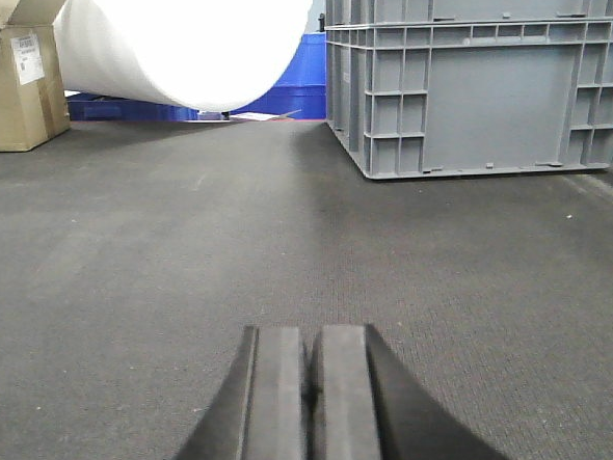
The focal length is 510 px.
Pixel (46, 54) to pixel (517, 312), how far (centimeters)?
115.0
From where this photo was taken, how far away is pixel (517, 312) (centimeters)?
44.9
How far does the camera sit from pixel (212, 64) (centimeters)?
120.1
What's the depth of pixel (499, 379) in this frame (centimeters)?
36.7
